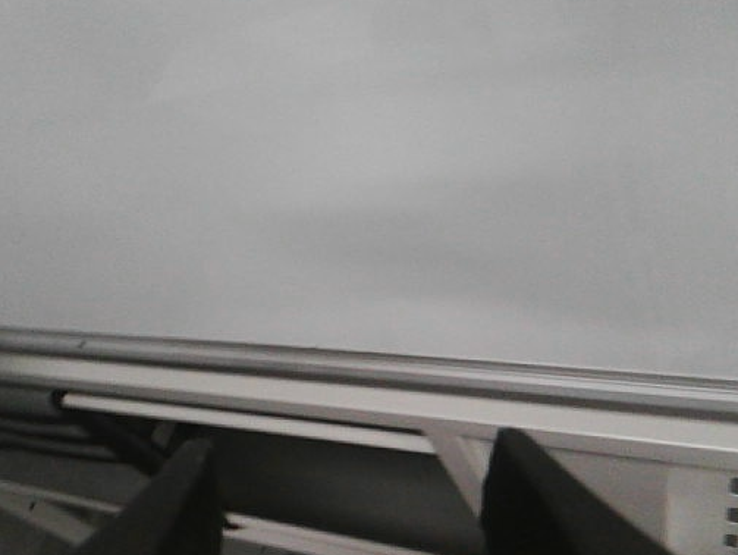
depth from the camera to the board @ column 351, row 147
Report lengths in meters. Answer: 0.231
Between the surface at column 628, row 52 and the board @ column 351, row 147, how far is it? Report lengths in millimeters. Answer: 87
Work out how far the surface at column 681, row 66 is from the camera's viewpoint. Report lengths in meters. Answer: 0.181
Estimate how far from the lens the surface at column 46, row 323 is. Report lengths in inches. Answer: 15.9
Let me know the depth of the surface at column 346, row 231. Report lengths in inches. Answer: 10.5
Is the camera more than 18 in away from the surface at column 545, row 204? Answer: nope
